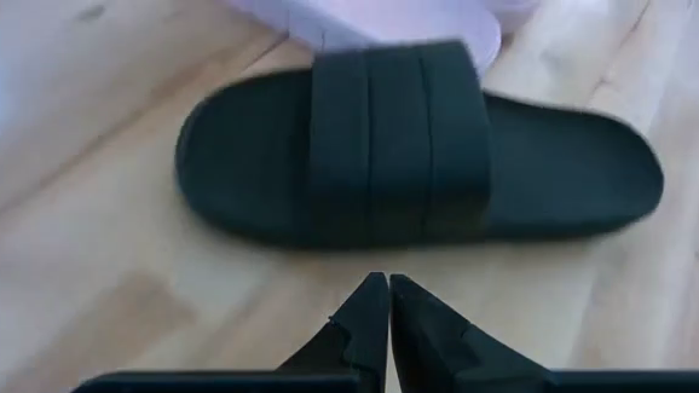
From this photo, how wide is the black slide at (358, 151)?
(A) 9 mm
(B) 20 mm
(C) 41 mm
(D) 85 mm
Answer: (D)
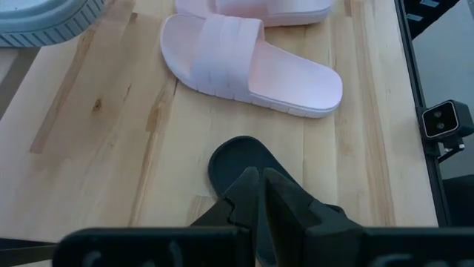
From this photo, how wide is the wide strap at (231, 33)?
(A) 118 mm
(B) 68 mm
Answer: (B)
